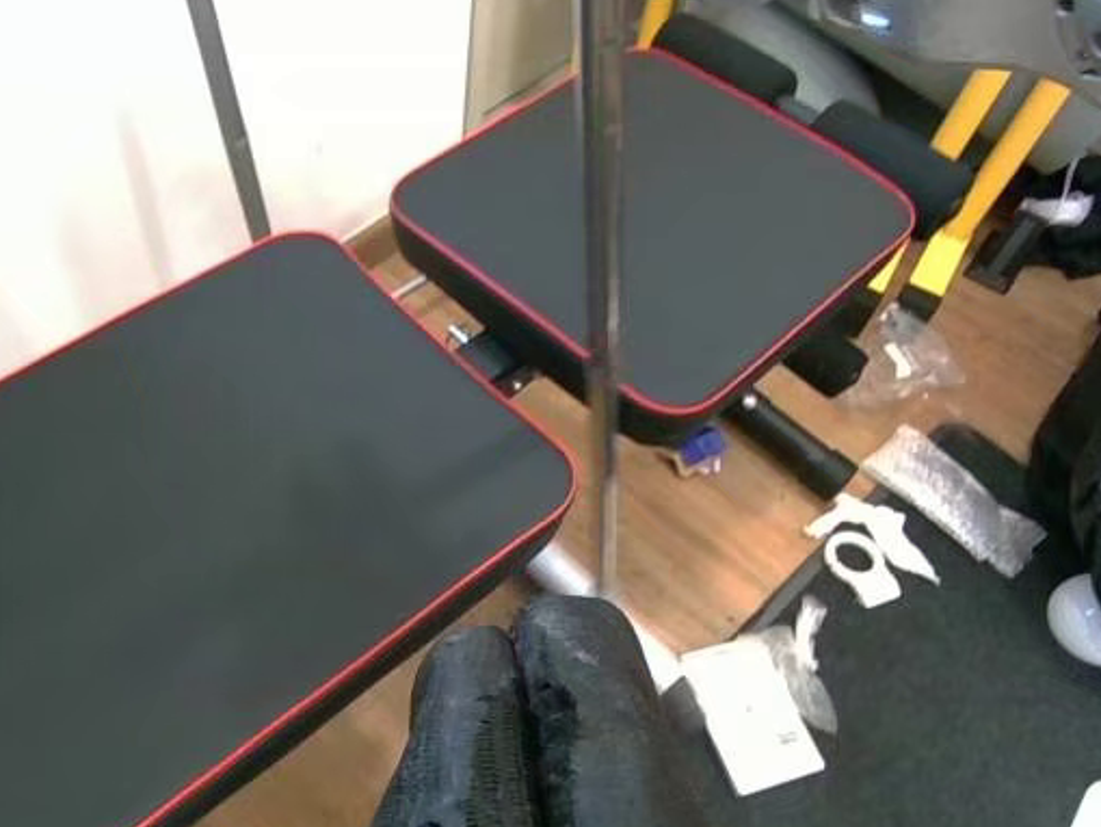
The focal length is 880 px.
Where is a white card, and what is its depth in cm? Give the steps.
Location: (760, 737)
Endpoints: (720, 646), (782, 782)
Span in pixels = √((782 − 720)² + (782 − 646)²) = 149 px
Actual span ≈ 14.0 cm
Depth = focal length × actual span / span in pixels = 880 × 14.0 / 149 = 82.7 cm
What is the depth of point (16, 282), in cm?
77.8
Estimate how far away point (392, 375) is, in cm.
49.3
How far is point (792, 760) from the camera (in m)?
0.845
